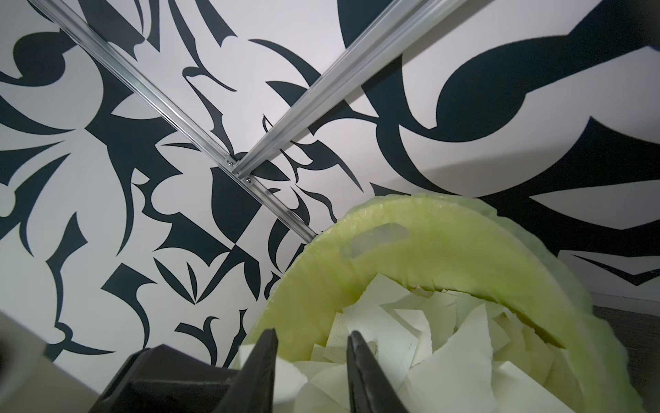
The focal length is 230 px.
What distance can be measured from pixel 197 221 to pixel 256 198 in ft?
0.52

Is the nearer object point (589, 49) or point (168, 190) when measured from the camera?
point (589, 49)

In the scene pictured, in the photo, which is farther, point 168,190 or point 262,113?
point 168,190

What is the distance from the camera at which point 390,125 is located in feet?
0.95

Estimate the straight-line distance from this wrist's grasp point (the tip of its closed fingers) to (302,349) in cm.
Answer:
21.1

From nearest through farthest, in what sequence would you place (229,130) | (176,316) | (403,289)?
(403,289) → (229,130) → (176,316)

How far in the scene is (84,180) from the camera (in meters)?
0.47

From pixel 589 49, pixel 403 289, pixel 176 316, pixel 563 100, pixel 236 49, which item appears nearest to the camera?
pixel 589 49

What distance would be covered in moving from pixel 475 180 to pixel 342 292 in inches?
8.38

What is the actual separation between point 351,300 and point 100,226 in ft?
1.73

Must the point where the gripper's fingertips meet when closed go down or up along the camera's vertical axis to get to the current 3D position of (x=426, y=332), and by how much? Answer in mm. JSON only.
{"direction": "down", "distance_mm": 65}

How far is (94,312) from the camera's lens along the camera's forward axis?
0.46m

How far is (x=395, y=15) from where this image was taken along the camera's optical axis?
177 millimetres

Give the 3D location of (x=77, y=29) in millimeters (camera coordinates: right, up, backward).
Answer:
(-483, 336, -465)

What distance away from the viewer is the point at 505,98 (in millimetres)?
210

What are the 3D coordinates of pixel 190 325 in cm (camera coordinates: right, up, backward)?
(-30.2, -25.8, -54.8)

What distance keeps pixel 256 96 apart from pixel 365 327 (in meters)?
0.35

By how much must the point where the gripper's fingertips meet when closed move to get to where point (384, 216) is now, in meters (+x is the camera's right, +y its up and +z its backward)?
(0.068, 0.043, -0.142)

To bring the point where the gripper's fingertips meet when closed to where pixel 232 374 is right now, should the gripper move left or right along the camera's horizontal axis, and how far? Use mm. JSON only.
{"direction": "left", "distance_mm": 43}

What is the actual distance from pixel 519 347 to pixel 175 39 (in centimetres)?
54.4

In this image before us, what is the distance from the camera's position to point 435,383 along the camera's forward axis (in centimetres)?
19.6

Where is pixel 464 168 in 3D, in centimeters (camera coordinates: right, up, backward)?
(18.1, 4.6, -28.5)

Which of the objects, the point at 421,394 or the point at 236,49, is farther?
the point at 236,49

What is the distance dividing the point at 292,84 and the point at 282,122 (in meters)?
0.05

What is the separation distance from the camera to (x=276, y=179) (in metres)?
0.56

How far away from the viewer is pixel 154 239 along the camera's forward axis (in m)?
0.52

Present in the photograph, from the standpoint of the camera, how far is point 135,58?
465mm
